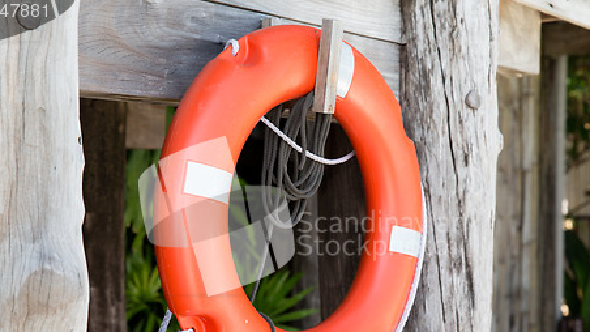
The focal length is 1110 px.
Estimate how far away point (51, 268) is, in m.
1.73
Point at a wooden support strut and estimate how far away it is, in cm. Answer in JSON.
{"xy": [328, 67], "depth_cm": 202.7}
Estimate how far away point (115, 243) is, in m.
2.71
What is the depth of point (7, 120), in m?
1.72
